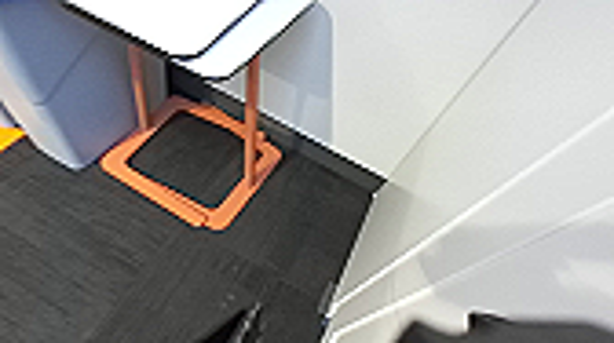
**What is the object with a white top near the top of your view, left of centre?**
It is a small table with orange legs.

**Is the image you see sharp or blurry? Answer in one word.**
Blurry

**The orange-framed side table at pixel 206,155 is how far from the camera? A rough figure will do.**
1.22 m

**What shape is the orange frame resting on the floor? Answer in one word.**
Rectangular

